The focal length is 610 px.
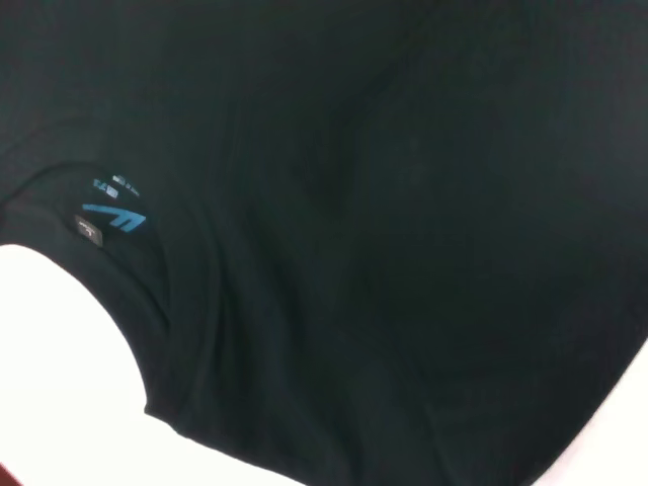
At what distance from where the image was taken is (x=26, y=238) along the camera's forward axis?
0.348 m

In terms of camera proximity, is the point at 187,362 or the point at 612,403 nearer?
the point at 612,403

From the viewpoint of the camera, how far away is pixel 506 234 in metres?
0.232

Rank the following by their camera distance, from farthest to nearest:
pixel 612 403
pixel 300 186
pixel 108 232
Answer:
1. pixel 108 232
2. pixel 300 186
3. pixel 612 403

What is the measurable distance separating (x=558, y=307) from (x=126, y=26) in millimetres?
256

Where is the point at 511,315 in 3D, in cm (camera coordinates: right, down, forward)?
(6.8, 2.6, 23.0)

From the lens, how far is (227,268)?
0.940 feet

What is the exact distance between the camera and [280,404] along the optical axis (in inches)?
10.62

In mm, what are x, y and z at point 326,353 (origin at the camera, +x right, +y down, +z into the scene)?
(-2, 47, 262)

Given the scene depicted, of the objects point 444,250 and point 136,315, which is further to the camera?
point 136,315

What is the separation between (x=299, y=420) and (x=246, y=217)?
3.71 inches

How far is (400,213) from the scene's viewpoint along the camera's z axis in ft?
0.825

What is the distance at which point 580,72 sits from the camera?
0.738 ft

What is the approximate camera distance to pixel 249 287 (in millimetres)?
281

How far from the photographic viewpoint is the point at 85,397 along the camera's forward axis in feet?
1.057

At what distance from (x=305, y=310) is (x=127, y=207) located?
0.116 m

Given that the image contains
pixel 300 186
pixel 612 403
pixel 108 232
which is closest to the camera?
pixel 612 403

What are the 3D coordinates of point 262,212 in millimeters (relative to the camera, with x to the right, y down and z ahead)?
(-31, -15, 280)

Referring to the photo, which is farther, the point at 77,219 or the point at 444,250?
the point at 77,219

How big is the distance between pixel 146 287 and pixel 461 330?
0.159m

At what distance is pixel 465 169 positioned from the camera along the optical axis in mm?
241

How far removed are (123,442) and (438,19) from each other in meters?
0.248

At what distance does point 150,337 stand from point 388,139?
15.2 centimetres
